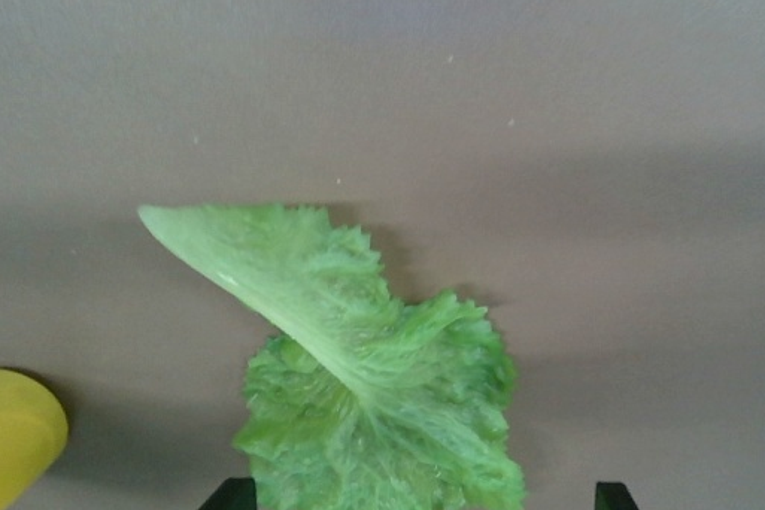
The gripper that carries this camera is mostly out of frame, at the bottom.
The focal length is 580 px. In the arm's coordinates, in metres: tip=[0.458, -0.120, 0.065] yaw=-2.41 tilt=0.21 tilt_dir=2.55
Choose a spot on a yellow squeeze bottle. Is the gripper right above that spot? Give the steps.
Yellow squeeze bottle: at (26, 416)
Where the gripper would land: (430, 394)
Offset right in the image ≈ -0.149 m
Offset up in the image ≈ -0.001 m
Image right, in the arm's axes = (cos(yaw), sin(yaw)) = (cos(-2.41), sin(-2.41)) = (-0.744, -0.668)
Image up, in the arm's axes = (-sin(yaw), cos(yaw)) = (0.668, -0.744)
Move = offset right × image right + offset up × image up = -0.149 × (-0.744, -0.668) + (-0.001) × (0.668, -0.744) = (0.110, 0.100) m
Goal = tip + move = (0.458, -0.120) + (0.110, 0.100) = (0.568, -0.020) m
Length of the move = √(0.110² + 0.100²) = 0.149 m
Lined up (within 0.02 m)? 0.149 ≥ 0.02, so no
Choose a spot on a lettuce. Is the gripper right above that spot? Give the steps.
Lettuce: at (373, 433)
Where the gripper would land: (430, 394)
Offset right in the image ≈ -0.023 m
Offset up in the image ≈ -0.013 m
Image right, in the arm's axes = (cos(yaw), sin(yaw)) = (cos(-2.41), sin(-2.41)) = (-0.744, -0.668)
Image up, in the arm's axes = (-sin(yaw), cos(yaw)) = (0.668, -0.744)
Move = offset right × image right + offset up × image up = -0.023 × (-0.744, -0.668) + (-0.013) × (0.668, -0.744) = (0.008, 0.025) m
Goal = tip + move = (0.458, -0.120) + (0.008, 0.025) = (0.466, -0.095) m
Length of the move = √(0.008² + 0.025²) = 0.026 m
Lined up (within 0.02 m)? 0.026 ≥ 0.02, so no
